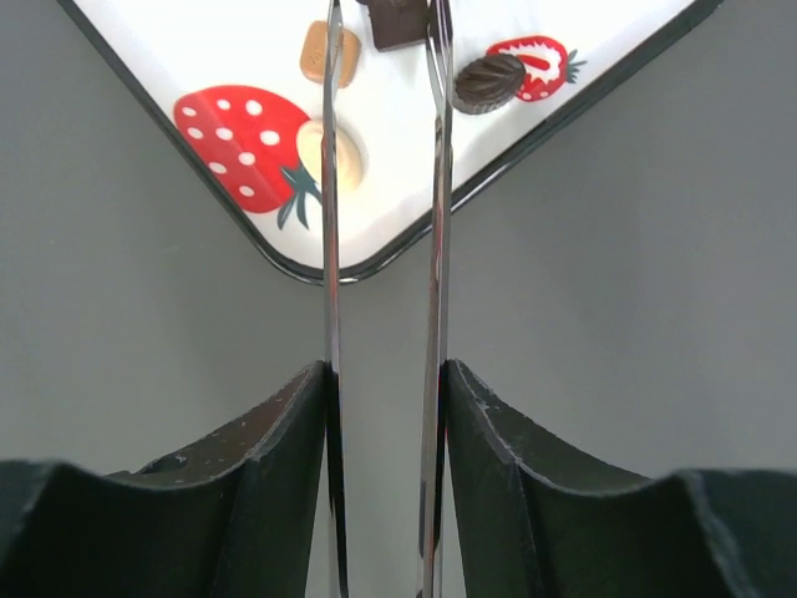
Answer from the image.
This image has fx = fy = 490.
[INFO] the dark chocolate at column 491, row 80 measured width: 2 cm
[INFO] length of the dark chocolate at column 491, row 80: 3 cm
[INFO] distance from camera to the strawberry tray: 24 cm
